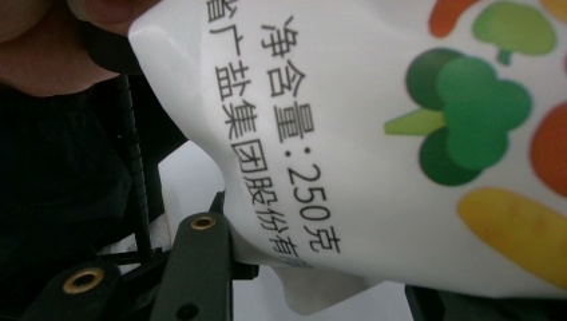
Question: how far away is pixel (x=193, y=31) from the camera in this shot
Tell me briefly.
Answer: From the viewpoint of this photo, pixel (x=193, y=31) is 6.2 cm away.

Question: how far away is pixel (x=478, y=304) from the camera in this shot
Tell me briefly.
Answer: From the viewpoint of this photo, pixel (x=478, y=304) is 6.0 cm away.

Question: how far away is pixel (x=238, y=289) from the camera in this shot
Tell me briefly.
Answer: From the viewpoint of this photo, pixel (x=238, y=289) is 20.1 cm away.

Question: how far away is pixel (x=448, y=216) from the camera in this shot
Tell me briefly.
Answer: From the viewpoint of this photo, pixel (x=448, y=216) is 5.3 cm away.

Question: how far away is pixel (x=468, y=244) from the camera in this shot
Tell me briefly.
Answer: From the viewpoint of this photo, pixel (x=468, y=244) is 5.4 cm away.

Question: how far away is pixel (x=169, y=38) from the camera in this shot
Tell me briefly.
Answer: From the viewpoint of this photo, pixel (x=169, y=38) is 6.4 cm away.

